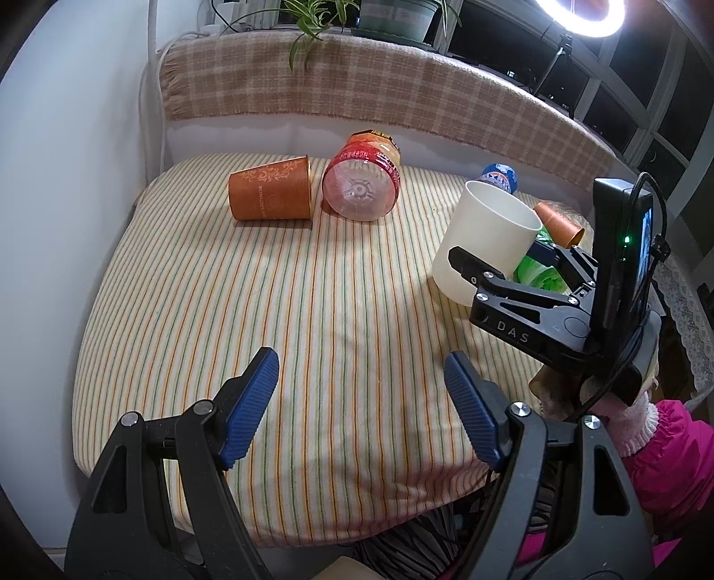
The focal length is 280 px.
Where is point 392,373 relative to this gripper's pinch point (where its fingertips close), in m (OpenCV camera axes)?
(0.028, 0.037, 0.079)

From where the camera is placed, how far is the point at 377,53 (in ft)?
0.928

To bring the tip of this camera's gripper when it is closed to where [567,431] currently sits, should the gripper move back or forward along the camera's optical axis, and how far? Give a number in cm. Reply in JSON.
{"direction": "back", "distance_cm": 7.2}

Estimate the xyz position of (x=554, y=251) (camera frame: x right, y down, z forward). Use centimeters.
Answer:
(16.9, -2.7, 19.3)

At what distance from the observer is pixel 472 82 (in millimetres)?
313

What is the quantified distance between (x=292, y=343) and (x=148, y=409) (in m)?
0.136

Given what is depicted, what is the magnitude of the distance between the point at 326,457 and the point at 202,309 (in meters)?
0.157

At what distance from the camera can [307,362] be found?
0.204 metres

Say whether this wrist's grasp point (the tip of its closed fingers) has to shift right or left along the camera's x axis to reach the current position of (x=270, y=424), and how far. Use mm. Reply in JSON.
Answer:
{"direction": "left", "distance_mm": 62}

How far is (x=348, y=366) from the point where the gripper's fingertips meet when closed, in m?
0.084

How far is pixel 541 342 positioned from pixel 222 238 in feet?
0.951

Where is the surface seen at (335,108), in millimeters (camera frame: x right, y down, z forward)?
(-34, -261, 351)

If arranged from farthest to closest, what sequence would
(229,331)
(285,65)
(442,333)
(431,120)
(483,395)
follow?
(431,120), (285,65), (442,333), (229,331), (483,395)

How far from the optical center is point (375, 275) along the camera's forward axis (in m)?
0.268

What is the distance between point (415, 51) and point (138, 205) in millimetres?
458

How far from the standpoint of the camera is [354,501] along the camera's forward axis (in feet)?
0.486

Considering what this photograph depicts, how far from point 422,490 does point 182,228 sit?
1.142 feet

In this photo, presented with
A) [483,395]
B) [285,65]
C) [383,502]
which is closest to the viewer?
[483,395]

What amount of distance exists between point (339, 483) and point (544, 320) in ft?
0.550

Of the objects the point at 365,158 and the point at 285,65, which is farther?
the point at 285,65

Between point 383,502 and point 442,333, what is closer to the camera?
point 383,502

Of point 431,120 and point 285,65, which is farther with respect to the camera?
point 431,120

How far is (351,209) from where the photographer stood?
0.300 metres

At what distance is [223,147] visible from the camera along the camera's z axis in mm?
376

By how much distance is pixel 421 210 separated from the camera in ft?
1.142

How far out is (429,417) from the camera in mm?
190

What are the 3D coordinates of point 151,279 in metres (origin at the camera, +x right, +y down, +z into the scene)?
(-0.205, -0.003, 0.216)
